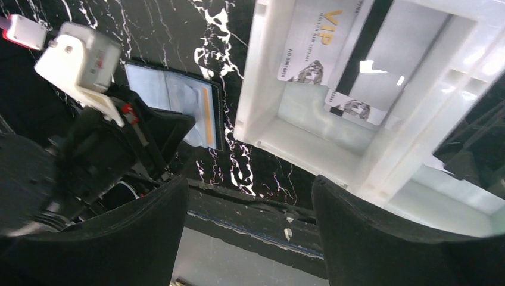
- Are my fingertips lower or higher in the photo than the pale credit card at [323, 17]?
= lower
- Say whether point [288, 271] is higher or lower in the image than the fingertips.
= lower
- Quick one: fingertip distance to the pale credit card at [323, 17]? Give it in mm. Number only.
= 136
